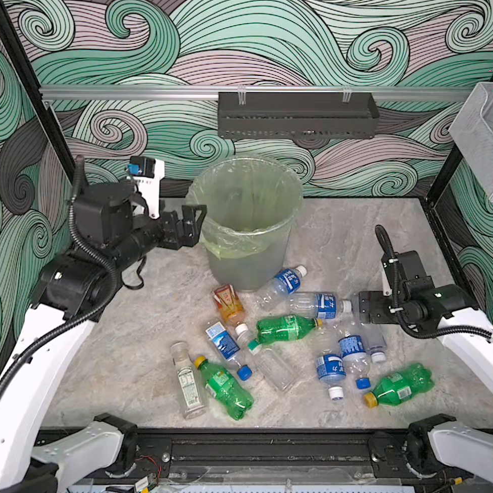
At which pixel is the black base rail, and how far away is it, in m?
(252, 455), 0.765 m
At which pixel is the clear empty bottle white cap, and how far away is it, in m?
(273, 372), 0.865 m
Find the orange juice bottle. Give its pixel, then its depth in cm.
(224, 296), 93.4 cm
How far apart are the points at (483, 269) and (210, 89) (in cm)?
90.3
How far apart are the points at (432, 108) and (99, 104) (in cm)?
92.9
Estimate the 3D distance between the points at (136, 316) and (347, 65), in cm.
84.8
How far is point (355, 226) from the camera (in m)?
1.161
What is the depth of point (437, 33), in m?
0.872
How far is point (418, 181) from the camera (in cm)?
123.5
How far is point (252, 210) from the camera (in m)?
1.065
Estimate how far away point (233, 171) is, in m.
0.940
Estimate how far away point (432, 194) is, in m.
1.238
